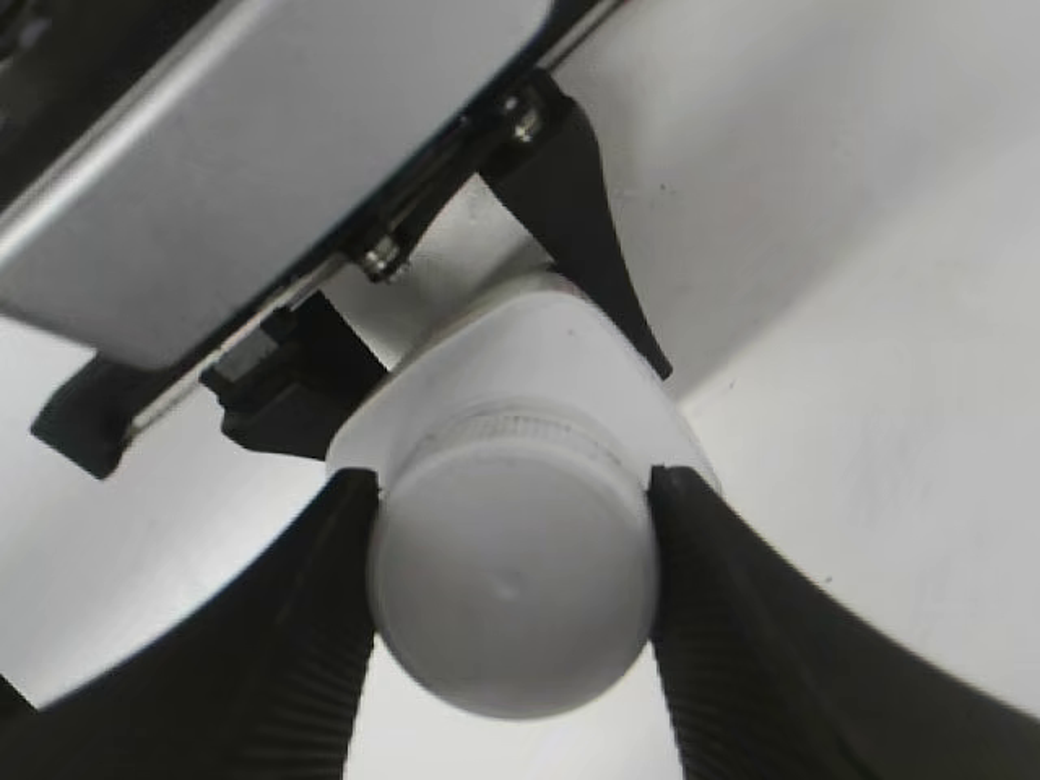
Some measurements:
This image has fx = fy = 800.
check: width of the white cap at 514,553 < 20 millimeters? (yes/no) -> No
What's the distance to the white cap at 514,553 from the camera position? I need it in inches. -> 3.7 inches
